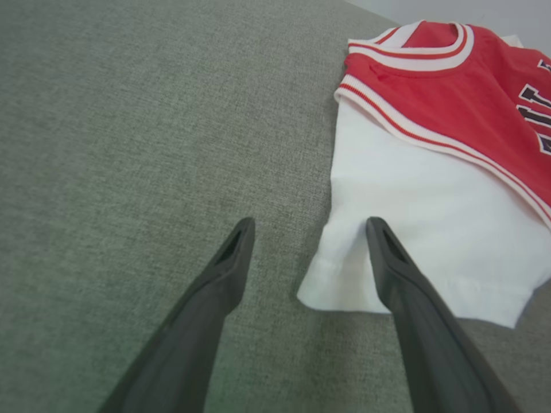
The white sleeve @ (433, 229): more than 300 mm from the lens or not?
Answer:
no
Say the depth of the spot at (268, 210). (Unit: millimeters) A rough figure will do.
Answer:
118 mm
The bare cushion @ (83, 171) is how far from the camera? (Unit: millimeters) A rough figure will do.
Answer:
112 mm
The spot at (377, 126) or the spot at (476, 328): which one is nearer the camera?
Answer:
the spot at (476, 328)
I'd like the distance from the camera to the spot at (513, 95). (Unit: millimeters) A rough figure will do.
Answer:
190 mm
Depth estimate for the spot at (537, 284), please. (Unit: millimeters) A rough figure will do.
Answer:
128 mm
